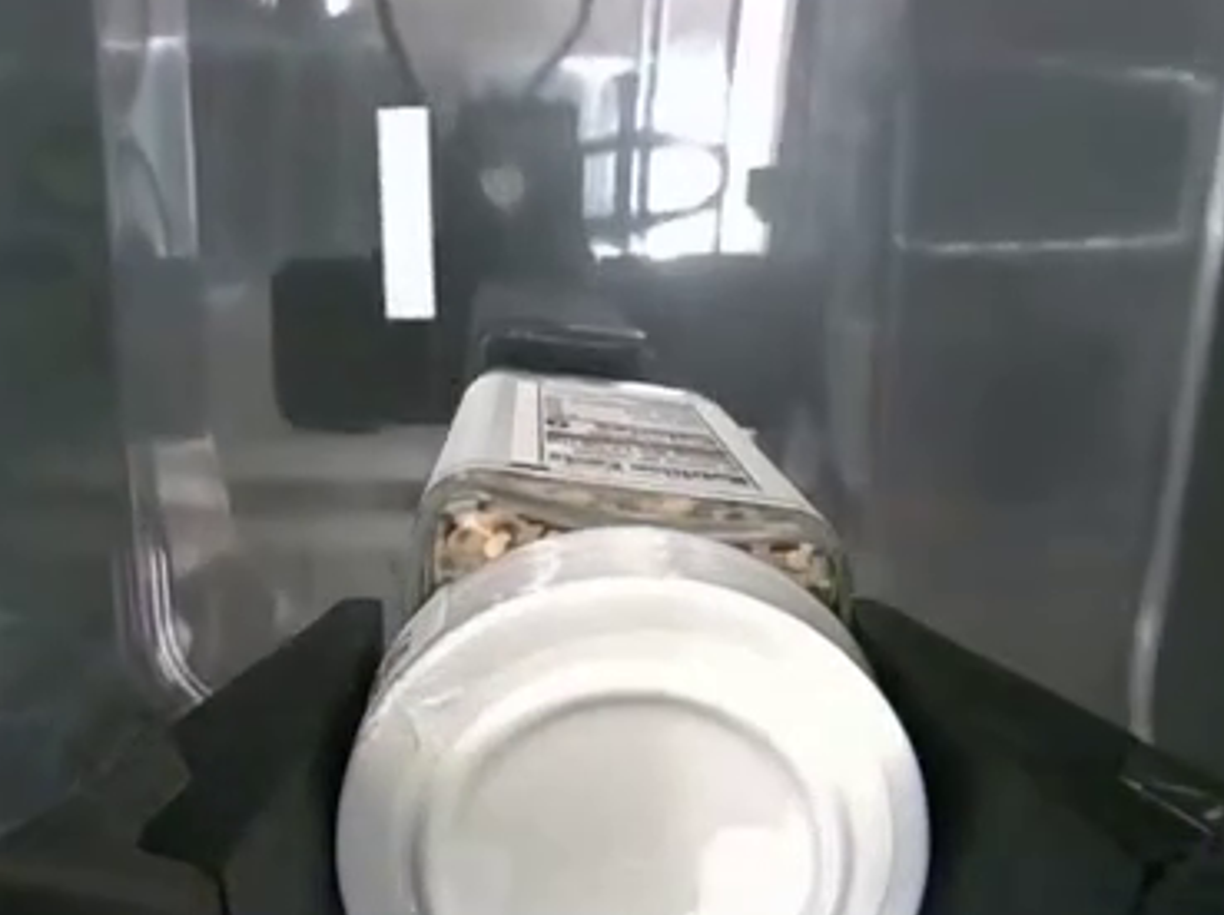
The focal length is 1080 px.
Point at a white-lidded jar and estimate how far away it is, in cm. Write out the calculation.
Location: (631, 843)
Edge pixels: (346, 785), (920, 785)
Span in pixels = 920 - 346 = 574 px
True span ~ 4.3 cm
Distance = focal length * true span / span in pixels = 1080 * 4.3 / 574 = 8.1 cm
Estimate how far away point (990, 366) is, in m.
0.21
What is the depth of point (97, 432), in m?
0.21
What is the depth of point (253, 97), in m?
0.20
